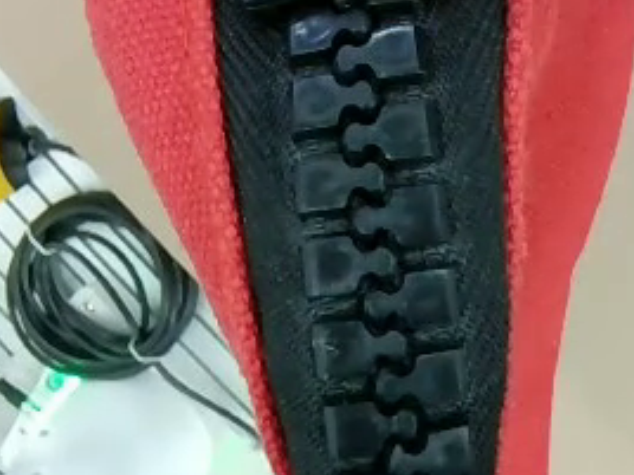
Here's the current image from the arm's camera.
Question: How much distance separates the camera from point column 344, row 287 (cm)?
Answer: Close to 7.1 cm.

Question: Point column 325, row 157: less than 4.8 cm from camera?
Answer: no

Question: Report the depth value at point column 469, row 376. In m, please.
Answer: Maybe 0.073 m.

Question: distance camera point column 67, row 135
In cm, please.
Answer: Close to 46.9 cm.

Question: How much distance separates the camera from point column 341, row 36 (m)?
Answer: Approximately 0.072 m.

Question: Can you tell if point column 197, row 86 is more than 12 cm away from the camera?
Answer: no

